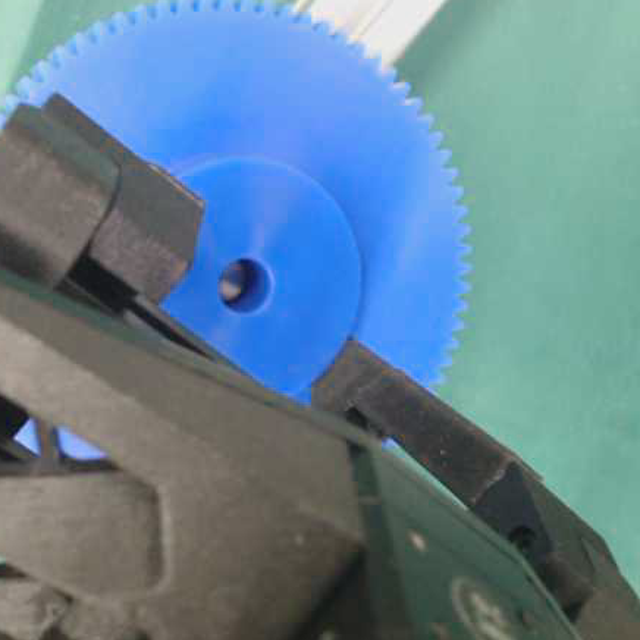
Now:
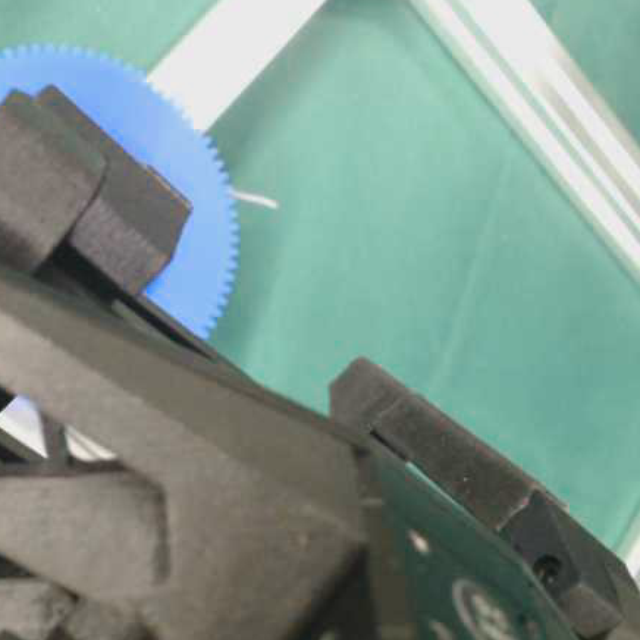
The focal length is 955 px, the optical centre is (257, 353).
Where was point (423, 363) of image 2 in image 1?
[553, 305]
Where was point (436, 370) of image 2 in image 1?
[569, 313]
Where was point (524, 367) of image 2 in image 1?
out of view
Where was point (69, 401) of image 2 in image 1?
moved
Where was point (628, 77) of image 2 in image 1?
out of view
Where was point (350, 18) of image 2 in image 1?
out of view
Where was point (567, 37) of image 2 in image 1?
out of view
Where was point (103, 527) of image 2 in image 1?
moved
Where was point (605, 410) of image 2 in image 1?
out of view
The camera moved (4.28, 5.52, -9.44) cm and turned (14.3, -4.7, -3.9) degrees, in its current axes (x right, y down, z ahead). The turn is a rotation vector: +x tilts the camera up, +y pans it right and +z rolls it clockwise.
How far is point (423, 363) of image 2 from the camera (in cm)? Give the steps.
In image 1: (553, 305)
Lens distortion: small
With the camera's turn undone = (553, 305) rotated by (-14.3, 4.7, 3.9) degrees = (644, 572)
Disparity in x = 644 - 423 = 221 px
Pixels from centre = 644 - 257 = 387 px
Depth = (focal length × move right - pixels from centre × move ahead) / disparity = (955 × 4.28 - 387 × (-9.44)) / 221 = (4087.4 - (-3653.28)) / 221 = 7740.68 / 221 = 35.0 cm
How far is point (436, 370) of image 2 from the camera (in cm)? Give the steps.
In image 1: (569, 313)
Lens distortion: small
With the camera's turn undone = (569, 313) rotated by (-14.3, 4.7, 3.9) degrees = (661, 582)
Disparity in x = 661 - 436 = 225 px
Pixels from centre = 661 - 257 = 404 px
Depth = (focal length × move right - pixels from centre × move ahead) / disparity = (955 × 4.28 - 404 × (-9.44)) / 225 = (4087.4 - (-3813.76)) / 225 = 7901.16 / 225 = 35.1 cm
